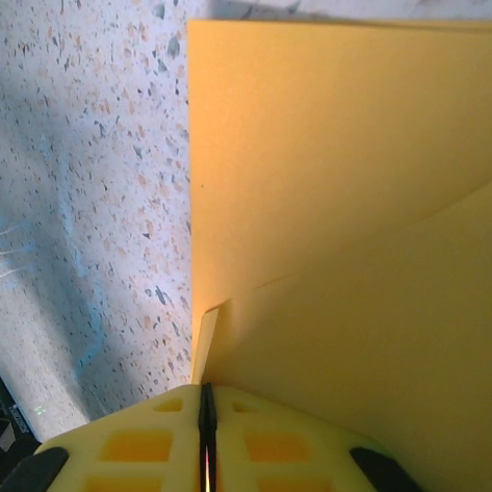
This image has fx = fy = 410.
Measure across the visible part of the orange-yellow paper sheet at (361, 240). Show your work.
Actual size ≈ 5.8 cm
Endpoints: (361, 26), (361, 431)
Size in the image = 431 - 26 = 405 px
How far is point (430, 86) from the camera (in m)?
0.043
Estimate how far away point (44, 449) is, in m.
0.062
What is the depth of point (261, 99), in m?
0.060
